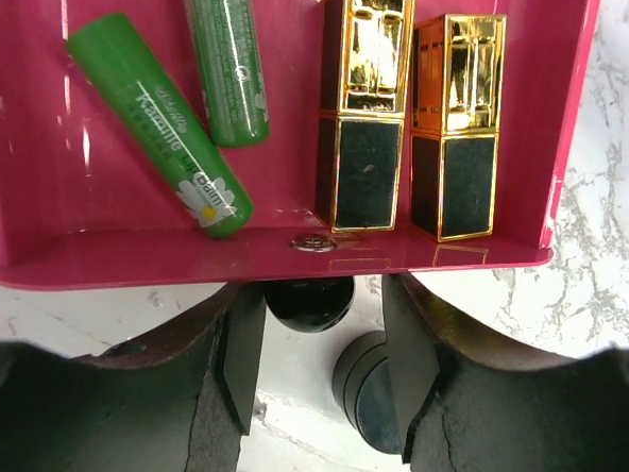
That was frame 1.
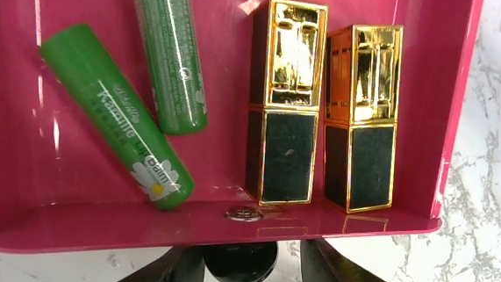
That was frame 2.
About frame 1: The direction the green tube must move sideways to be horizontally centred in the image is right.
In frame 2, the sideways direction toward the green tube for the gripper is left.
